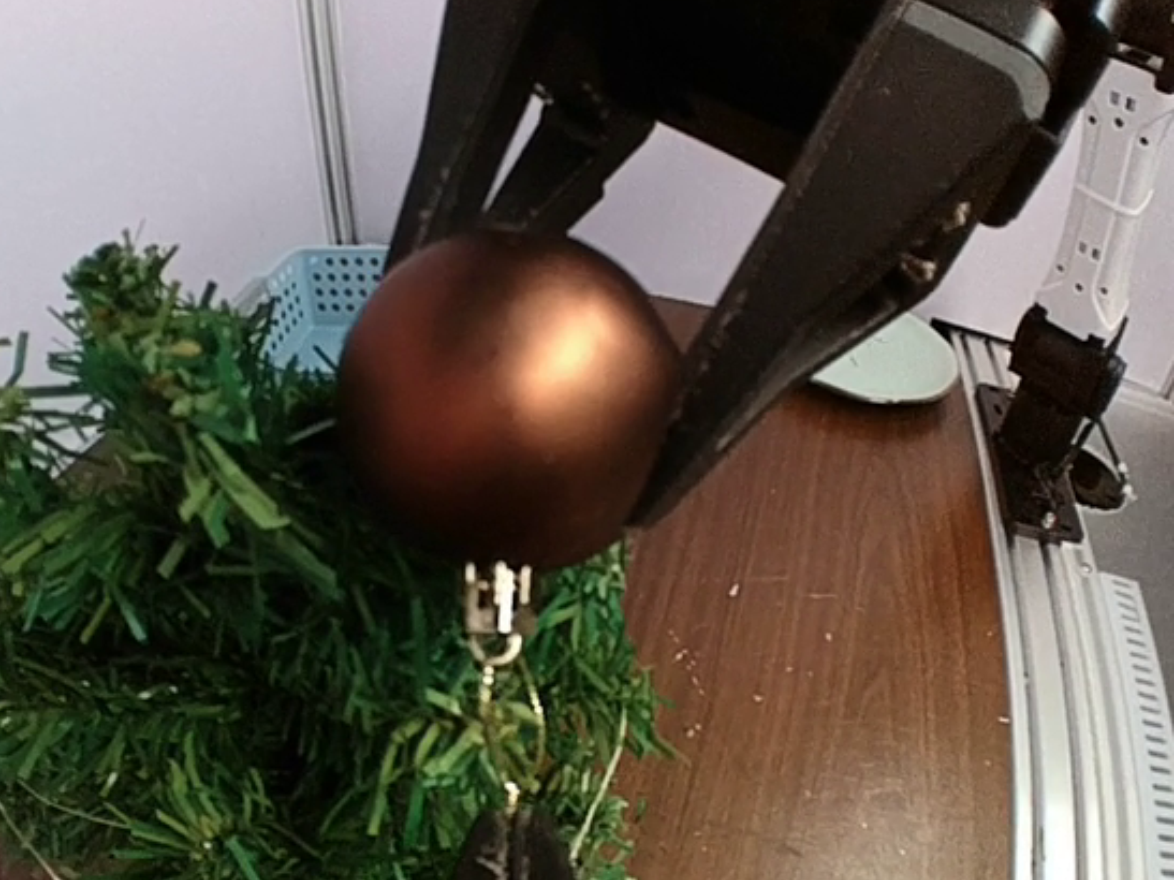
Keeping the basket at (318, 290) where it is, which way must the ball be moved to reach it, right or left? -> Left.
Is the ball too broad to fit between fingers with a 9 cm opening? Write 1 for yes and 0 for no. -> 0
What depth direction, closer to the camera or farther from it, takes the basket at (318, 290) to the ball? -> Closer.
